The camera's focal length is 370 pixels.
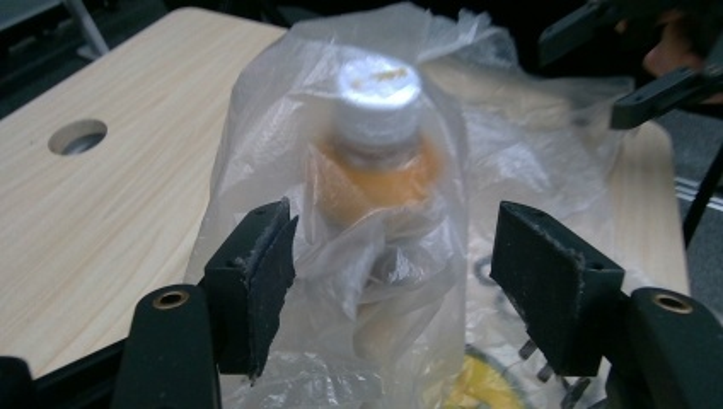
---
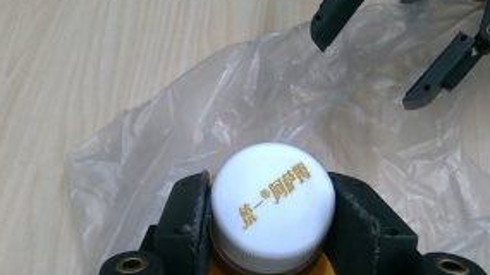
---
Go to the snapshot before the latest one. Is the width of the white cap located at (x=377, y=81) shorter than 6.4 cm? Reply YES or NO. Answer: YES
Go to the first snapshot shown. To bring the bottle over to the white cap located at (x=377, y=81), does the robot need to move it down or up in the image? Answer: Up
